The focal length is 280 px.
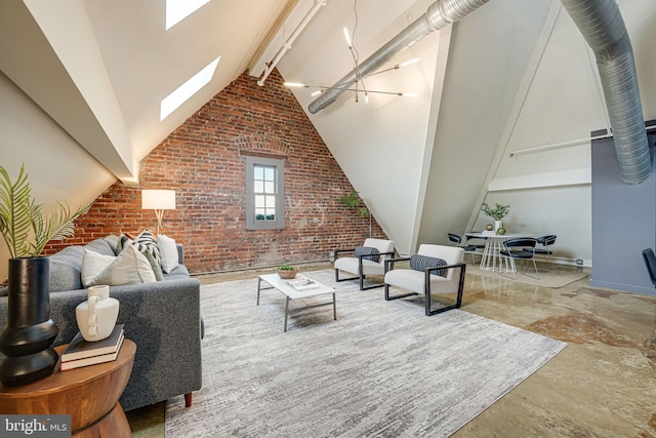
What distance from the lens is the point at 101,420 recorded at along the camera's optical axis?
1.12 metres

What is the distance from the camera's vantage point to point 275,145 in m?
6.01

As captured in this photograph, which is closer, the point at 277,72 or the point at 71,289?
the point at 71,289

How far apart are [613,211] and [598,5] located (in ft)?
10.4

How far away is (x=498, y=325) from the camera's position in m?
2.85

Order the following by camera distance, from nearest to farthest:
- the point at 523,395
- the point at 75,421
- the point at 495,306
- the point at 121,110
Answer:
the point at 75,421, the point at 523,395, the point at 121,110, the point at 495,306

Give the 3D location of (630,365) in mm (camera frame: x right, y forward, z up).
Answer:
(2307, 2102, -1117)

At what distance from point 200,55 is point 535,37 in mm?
4497

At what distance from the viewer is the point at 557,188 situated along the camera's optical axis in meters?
5.50

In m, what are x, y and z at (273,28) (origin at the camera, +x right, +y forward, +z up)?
(-0.83, 4.18, 2.89)

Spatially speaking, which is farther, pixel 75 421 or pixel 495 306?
pixel 495 306

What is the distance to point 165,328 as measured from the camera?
1.54 metres

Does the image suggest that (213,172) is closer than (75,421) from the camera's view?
No

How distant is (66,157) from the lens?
213 centimetres

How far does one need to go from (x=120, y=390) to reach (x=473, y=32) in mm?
4591

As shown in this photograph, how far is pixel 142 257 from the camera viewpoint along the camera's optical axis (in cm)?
177

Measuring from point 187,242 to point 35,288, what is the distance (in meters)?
4.25

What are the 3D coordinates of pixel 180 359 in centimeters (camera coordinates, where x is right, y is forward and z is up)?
(-84, 158, -80)

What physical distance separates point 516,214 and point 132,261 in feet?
23.8

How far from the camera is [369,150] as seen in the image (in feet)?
18.6

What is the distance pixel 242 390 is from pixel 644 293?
17.7ft

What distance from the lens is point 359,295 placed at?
12.7ft

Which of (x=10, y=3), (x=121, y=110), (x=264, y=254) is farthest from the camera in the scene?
(x=264, y=254)
